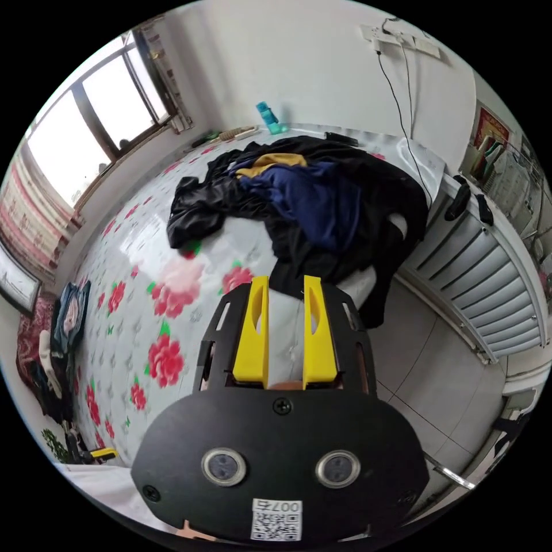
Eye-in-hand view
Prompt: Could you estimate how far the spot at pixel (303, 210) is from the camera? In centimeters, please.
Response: The depth is 29.4 cm.

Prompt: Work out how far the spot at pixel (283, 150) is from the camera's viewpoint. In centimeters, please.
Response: The spot at pixel (283, 150) sits about 47.3 cm away.

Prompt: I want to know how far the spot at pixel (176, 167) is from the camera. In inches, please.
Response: Somewhere near 37.7 in.

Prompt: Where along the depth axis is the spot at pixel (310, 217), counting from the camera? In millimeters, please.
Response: Somewhere near 289 mm.

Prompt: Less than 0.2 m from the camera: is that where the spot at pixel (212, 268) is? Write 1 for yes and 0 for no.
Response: 0

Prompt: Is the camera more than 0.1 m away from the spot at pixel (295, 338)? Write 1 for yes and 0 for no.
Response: 1

